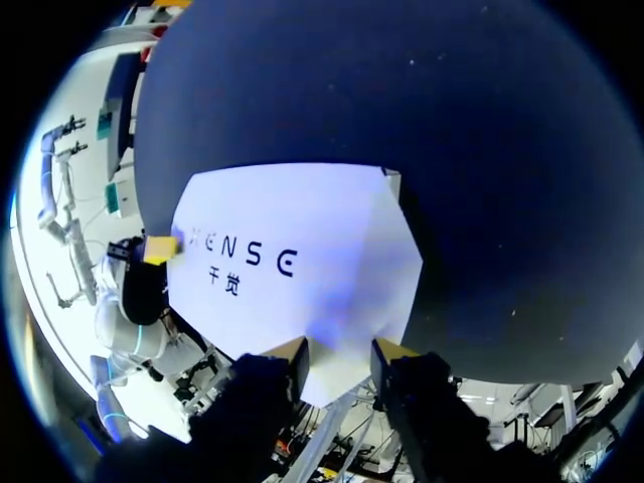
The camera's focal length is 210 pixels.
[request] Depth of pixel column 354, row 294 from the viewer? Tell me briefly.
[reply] Around 0.104 m.
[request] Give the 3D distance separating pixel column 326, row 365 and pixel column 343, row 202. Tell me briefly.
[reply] It comes to 0.091 m.
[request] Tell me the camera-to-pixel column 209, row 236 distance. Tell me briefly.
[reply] Close to 0.153 m.
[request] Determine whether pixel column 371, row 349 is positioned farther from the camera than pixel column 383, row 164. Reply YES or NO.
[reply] NO
